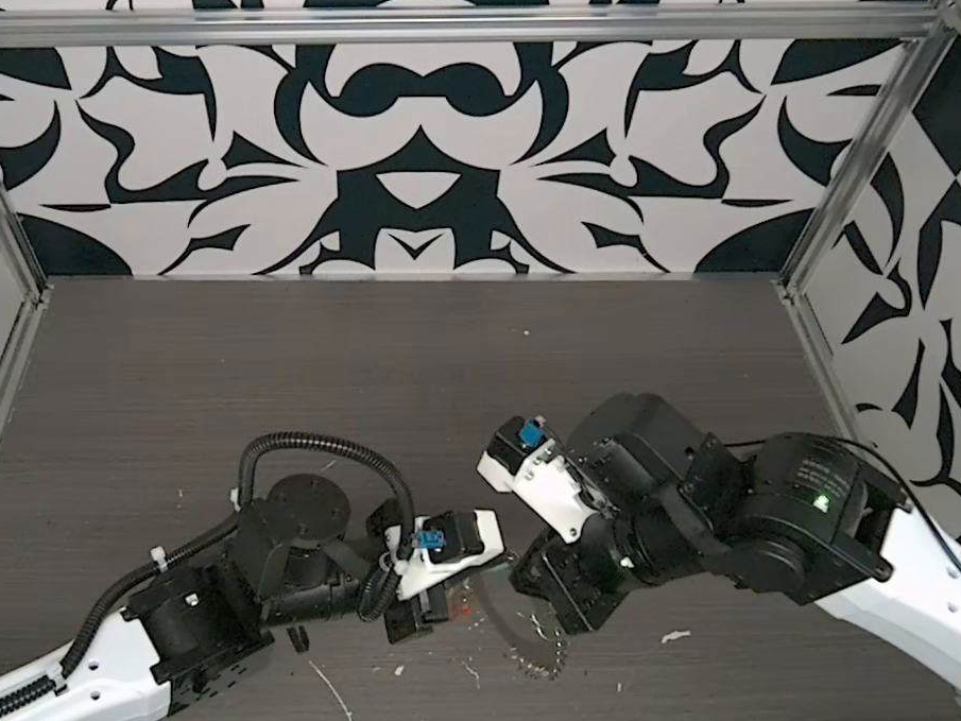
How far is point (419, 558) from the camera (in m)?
0.548
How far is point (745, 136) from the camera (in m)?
1.090
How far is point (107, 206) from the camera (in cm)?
116.6
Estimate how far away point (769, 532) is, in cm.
42.7
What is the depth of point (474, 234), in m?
1.223
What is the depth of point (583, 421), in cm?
51.1
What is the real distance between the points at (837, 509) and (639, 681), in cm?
50.5
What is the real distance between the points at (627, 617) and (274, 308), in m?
0.807
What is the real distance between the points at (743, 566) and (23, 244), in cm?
109.7
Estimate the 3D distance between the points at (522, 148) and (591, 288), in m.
0.256
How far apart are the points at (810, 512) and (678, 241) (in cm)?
87.7
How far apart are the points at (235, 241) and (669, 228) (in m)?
0.655
